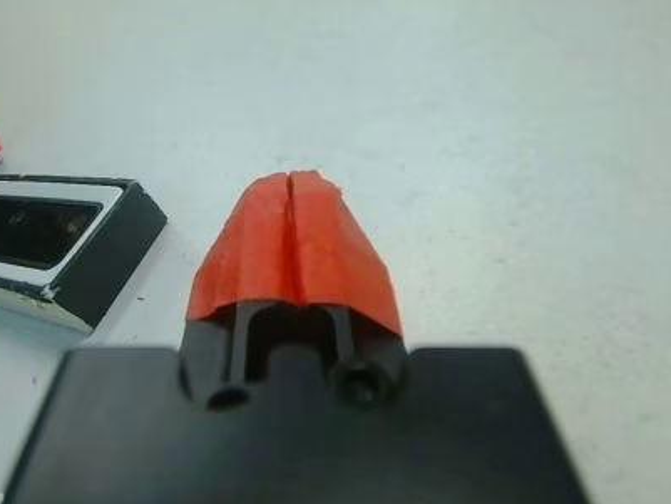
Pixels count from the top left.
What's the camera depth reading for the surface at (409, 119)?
16.9 cm.
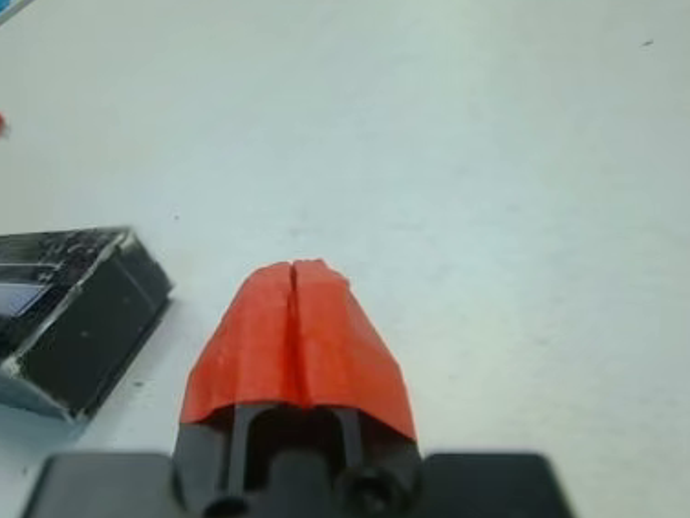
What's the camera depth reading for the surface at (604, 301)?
12.2 cm.
